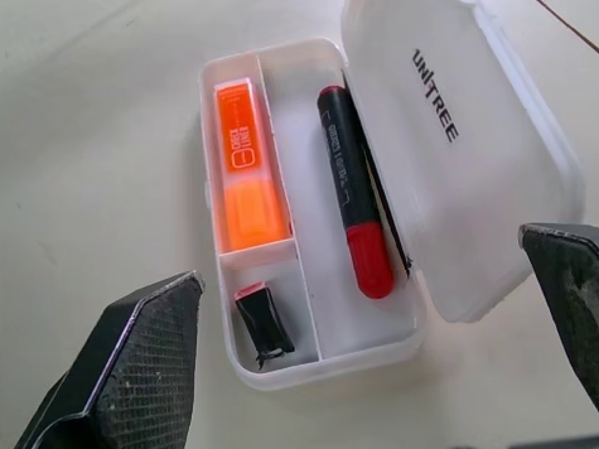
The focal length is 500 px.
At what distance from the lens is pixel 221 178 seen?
0.851ft

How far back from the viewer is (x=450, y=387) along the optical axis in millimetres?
199

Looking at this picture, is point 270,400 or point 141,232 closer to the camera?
point 270,400

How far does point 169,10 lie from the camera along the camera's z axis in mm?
356

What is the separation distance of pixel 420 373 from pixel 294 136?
0.146 meters

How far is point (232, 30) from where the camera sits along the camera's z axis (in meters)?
0.338

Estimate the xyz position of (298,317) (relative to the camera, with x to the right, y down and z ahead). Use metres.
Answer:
(0.000, 0.042, 0.222)

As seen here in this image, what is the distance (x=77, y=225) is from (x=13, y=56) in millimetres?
157

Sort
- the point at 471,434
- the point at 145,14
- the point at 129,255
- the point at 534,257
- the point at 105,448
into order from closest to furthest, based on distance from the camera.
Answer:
1. the point at 105,448
2. the point at 534,257
3. the point at 471,434
4. the point at 129,255
5. the point at 145,14

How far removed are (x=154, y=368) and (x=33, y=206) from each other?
229mm

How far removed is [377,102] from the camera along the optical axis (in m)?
0.261

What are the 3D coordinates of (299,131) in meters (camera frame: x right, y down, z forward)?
(0.000, -0.052, 0.283)

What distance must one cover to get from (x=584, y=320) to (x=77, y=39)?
0.360 m

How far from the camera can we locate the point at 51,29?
1.158 ft

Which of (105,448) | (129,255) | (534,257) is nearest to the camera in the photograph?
(105,448)

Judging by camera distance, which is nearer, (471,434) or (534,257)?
(534,257)

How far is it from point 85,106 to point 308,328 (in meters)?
0.200

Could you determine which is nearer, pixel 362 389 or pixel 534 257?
pixel 534 257

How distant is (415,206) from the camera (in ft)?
0.745

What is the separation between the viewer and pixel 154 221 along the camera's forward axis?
0.258 metres

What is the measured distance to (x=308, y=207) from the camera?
0.838 feet

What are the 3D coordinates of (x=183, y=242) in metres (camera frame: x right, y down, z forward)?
(-0.057, 0.009, 0.249)

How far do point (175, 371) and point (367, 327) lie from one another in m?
0.143
